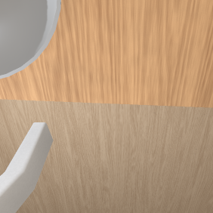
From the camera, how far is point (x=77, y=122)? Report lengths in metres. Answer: I'd estimate 1.448 metres.
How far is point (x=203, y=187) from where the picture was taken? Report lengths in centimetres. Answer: Roughly 170.5 centimetres.
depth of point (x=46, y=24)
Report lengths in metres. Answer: The camera is 0.216 metres from point (x=46, y=24).
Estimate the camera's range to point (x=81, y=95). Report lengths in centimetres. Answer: That's 31.1 centimetres.
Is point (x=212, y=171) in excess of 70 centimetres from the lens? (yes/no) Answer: Yes.
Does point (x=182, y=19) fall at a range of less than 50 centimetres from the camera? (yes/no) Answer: Yes.
